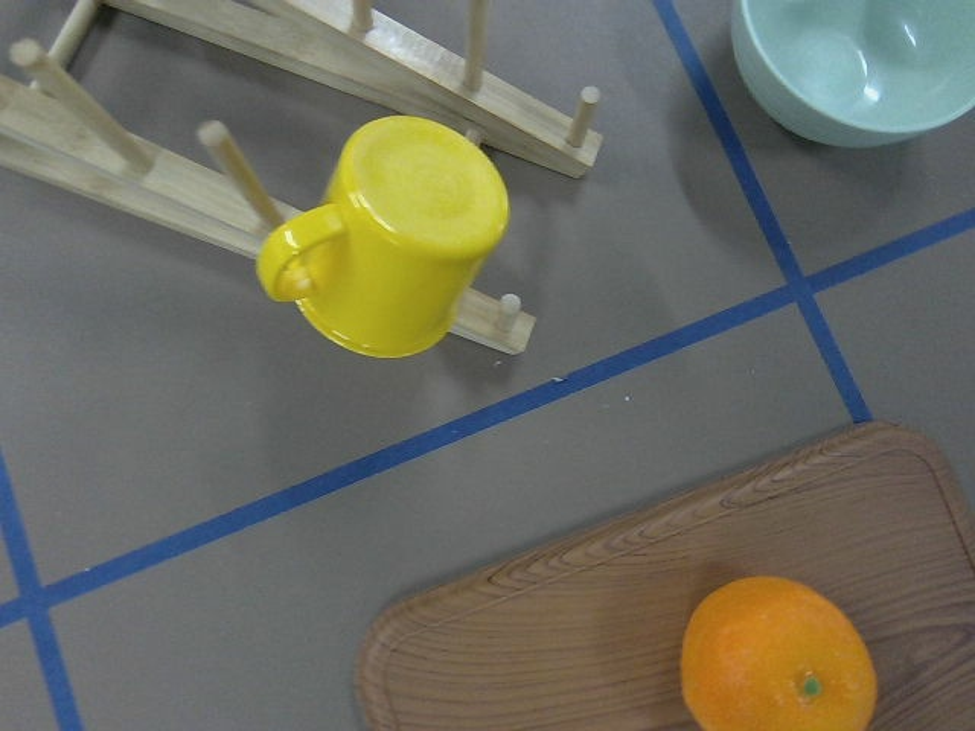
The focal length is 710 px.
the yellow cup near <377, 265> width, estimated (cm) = 6.2
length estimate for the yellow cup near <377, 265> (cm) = 9.4
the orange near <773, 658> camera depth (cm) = 27.5
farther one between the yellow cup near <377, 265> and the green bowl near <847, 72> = green bowl
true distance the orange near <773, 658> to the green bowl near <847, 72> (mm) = 306
